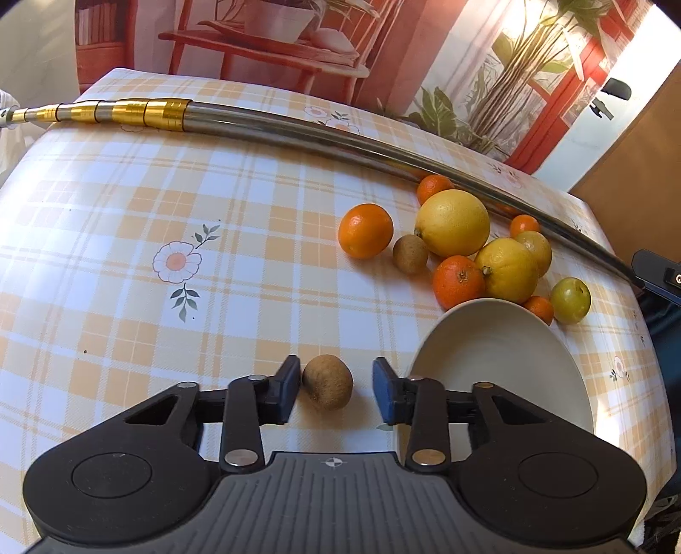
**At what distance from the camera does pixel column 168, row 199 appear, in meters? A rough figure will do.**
0.20

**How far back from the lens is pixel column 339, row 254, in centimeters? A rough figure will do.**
22

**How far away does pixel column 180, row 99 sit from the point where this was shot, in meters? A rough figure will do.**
0.22

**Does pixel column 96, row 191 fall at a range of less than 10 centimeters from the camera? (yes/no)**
No

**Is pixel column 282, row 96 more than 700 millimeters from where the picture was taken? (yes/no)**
No

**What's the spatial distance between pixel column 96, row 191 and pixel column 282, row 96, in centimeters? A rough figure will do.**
24

